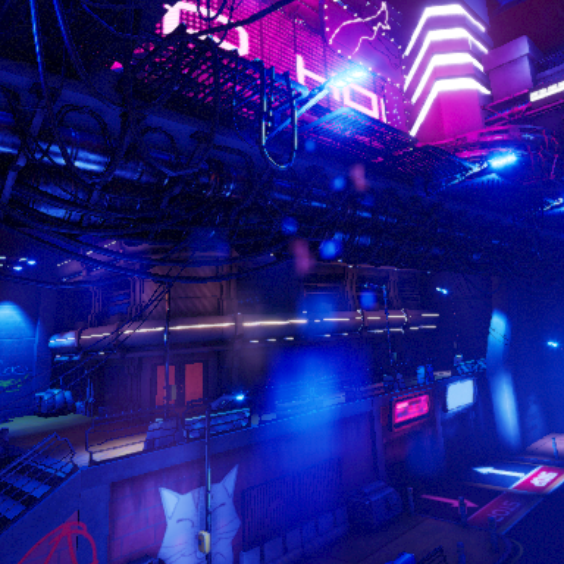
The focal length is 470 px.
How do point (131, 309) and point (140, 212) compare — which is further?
point (131, 309)

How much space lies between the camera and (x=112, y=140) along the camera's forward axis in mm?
9787

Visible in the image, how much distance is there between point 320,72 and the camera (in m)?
30.2

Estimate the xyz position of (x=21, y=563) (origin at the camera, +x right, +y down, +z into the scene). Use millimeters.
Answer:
(-6166, 6614, 13384)

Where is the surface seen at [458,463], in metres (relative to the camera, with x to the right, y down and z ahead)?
(10.56, 10.44, 28.51)

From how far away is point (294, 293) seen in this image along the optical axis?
28518mm

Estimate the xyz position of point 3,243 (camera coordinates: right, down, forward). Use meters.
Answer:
(-17.02, -2.73, 31.29)

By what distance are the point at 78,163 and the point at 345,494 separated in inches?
678

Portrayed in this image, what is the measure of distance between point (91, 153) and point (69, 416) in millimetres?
23647

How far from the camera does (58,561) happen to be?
45.6 ft

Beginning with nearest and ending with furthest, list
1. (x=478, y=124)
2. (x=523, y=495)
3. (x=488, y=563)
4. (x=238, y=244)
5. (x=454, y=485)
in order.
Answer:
(x=238, y=244) → (x=488, y=563) → (x=523, y=495) → (x=454, y=485) → (x=478, y=124)

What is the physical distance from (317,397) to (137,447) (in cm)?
707

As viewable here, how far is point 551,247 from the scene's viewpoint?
1012 inches

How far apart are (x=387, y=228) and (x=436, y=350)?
24391 millimetres

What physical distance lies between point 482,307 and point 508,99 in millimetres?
17454

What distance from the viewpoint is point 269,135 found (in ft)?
34.5

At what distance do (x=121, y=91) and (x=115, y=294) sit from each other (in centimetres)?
2105

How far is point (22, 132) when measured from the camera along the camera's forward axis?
27.3ft

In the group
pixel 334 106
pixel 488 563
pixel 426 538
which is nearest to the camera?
pixel 488 563

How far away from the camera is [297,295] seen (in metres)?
28.8

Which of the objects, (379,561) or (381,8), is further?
(381,8)

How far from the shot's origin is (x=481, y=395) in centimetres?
2978

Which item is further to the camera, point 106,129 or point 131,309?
point 131,309
